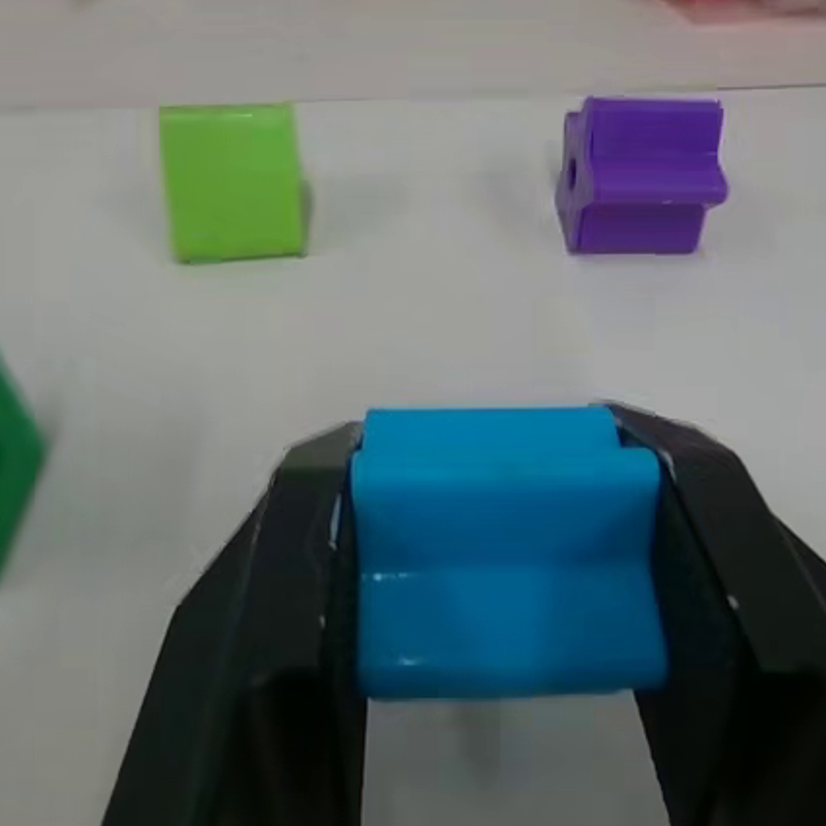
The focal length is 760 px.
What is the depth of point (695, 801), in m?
0.06
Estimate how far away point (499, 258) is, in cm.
19.3
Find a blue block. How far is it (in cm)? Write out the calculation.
Pixel: (505, 543)
Edge pixels: (506, 409), (514, 696)
Size in pixels = √((514 - 506)² + (696 - 409)²) = 287 px
Real size ≈ 2.8 cm
Depth = focal length × real size / size in pixels = 760 × 2.8 / 287 = 7.4 cm
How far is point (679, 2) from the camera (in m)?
0.32
